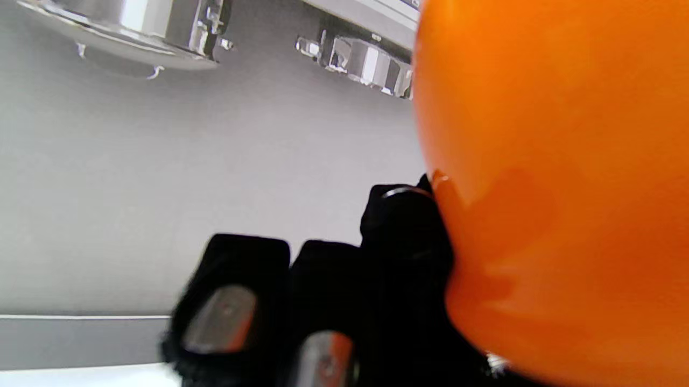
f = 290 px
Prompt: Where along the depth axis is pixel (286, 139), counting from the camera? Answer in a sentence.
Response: The depth is 13 inches.

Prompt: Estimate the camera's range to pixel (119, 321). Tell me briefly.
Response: 11 inches.

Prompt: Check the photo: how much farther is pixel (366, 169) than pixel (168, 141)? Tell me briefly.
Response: About 4 inches.

